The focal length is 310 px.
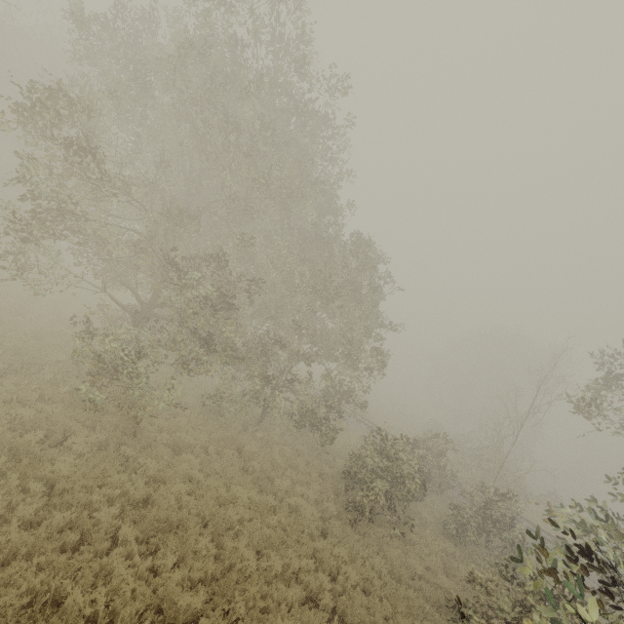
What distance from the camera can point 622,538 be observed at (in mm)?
6512

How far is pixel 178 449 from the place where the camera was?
1164 cm

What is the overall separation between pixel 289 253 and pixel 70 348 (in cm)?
1182

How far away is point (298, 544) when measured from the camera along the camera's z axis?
9.80 meters

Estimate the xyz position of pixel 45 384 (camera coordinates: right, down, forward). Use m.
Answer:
(-9.86, 2.69, 11.54)

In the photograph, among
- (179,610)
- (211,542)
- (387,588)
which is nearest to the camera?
(179,610)

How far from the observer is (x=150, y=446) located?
11.3 m

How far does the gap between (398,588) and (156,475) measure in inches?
321

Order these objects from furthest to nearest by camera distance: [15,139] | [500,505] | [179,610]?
1. [15,139]
2. [500,505]
3. [179,610]

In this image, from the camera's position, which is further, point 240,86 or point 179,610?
point 240,86

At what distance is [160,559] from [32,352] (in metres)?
10.3

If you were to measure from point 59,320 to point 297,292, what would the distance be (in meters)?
13.3

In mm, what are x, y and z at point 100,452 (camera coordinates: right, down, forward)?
(-6041, 4032, 8930)

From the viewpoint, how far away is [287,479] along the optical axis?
12.9 meters

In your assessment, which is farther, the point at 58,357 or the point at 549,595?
the point at 58,357

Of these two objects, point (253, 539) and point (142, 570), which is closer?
point (142, 570)

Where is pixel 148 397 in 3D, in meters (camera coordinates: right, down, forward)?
(-5.03, 2.63, 9.61)

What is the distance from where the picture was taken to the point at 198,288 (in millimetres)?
11539

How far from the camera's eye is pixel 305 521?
1070cm

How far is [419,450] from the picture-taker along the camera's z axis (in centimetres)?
1695

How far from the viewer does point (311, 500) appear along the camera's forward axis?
12.1 m

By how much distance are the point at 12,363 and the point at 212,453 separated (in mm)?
7814
